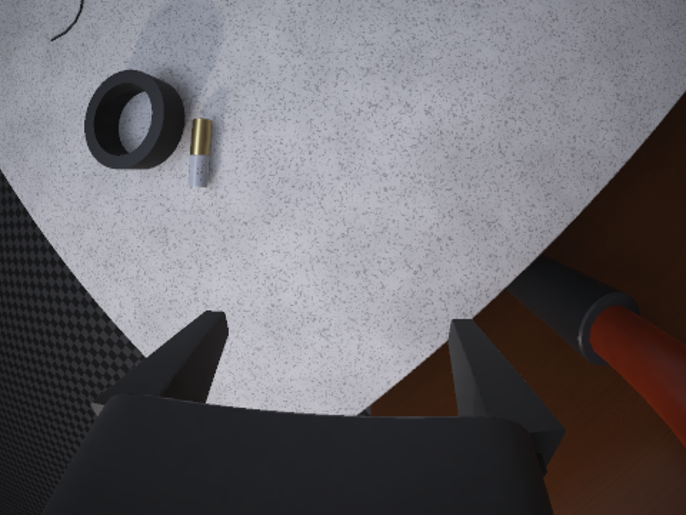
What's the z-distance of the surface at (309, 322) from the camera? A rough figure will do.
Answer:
43 cm.
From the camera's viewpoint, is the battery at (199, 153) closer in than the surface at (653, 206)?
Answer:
Yes.
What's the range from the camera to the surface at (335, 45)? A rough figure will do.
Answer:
37 cm.
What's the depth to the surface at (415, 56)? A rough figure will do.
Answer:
37 cm.
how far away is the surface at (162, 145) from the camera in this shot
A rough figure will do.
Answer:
37 cm.
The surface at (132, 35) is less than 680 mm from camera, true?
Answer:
Yes.
